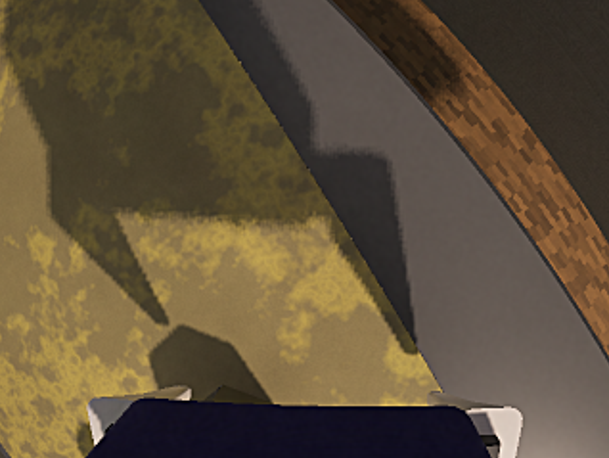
The depth of the point at x=249, y=89 is 0.168 meters.
The depth of the point at x=353, y=225 is 0.171 meters.
The depth of the point at x=391, y=232 is 0.169 meters.
The depth of the point at x=290, y=297 is 0.176 meters.
The depth of the point at x=370, y=340 is 0.173 meters.
The depth of the point at x=500, y=263 is 0.165 meters.
From the look of it, the point at x=594, y=39 is 0.465 meters from the camera.
The direct distance between the point at x=500, y=263 and the point at x=353, y=225 works out to 0.057 meters.
